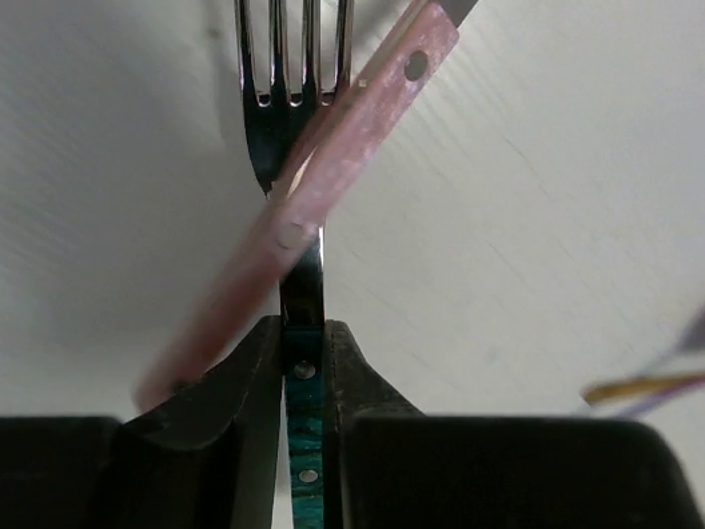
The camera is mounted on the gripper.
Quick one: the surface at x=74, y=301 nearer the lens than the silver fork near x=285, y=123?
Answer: no
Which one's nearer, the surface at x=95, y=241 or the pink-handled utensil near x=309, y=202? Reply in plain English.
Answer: Of the pink-handled utensil near x=309, y=202 and the surface at x=95, y=241, the one nearer the lens is the pink-handled utensil near x=309, y=202.
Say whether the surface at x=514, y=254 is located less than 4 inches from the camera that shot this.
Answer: no
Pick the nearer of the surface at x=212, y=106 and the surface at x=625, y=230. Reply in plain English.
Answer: Between the surface at x=625, y=230 and the surface at x=212, y=106, the nearer to the camera turns out to be the surface at x=212, y=106.
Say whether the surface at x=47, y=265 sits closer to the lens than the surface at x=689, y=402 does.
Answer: yes
